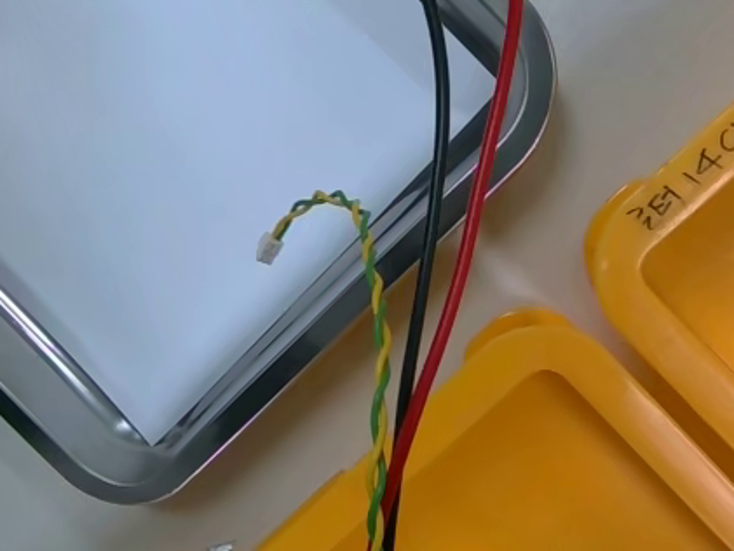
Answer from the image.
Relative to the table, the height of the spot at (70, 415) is 1.8 centimeters.
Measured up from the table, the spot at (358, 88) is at 0.0 centimeters.
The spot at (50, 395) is 1.9 centimeters above the table.
